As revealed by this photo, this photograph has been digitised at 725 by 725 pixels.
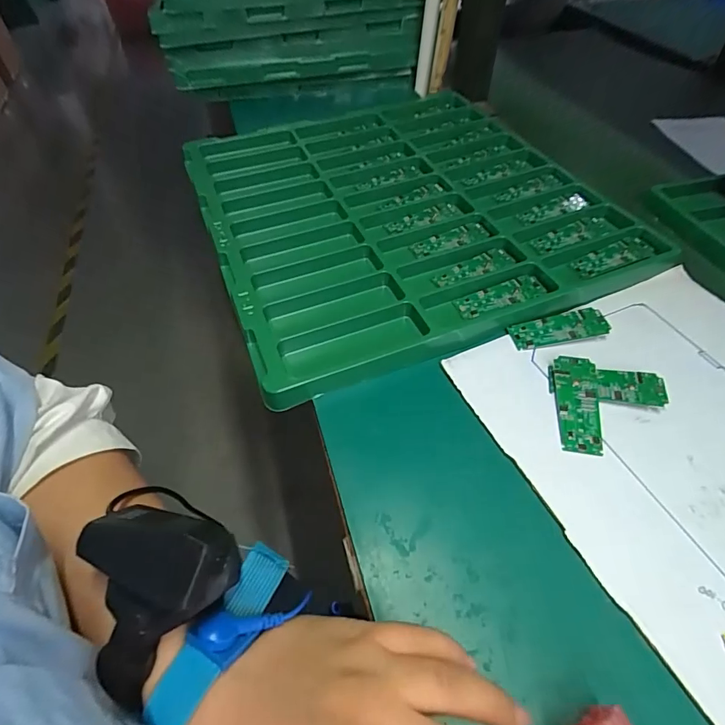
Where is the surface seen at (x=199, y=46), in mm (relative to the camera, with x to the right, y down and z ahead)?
(-215, -417, 576)

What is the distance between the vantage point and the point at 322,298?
370mm

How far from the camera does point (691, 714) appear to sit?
0.198 m

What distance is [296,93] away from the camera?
2.121 feet

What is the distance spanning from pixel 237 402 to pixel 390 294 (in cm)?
94.4

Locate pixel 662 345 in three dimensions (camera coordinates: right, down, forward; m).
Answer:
(0.225, -0.013, 0.328)

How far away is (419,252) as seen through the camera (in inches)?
16.09

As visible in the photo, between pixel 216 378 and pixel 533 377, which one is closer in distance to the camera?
pixel 533 377

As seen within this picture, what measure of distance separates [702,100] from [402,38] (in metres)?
0.415

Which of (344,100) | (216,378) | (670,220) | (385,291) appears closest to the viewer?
(385,291)

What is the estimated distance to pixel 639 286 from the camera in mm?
368

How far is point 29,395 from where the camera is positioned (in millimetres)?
260

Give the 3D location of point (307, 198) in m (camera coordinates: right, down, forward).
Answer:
(-0.058, -0.171, 0.455)

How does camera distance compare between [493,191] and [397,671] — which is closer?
[397,671]

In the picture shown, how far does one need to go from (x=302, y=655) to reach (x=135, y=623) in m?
0.070

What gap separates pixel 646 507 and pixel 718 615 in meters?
0.057

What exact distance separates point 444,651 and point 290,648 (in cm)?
7.0

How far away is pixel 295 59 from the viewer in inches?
23.86

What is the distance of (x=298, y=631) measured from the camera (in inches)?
7.90

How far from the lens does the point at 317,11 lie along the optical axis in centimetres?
56.7

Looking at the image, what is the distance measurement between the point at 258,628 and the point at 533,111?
686mm

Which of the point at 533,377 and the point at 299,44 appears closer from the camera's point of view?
the point at 533,377

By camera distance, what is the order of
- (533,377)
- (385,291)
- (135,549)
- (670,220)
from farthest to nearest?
(670,220), (385,291), (533,377), (135,549)
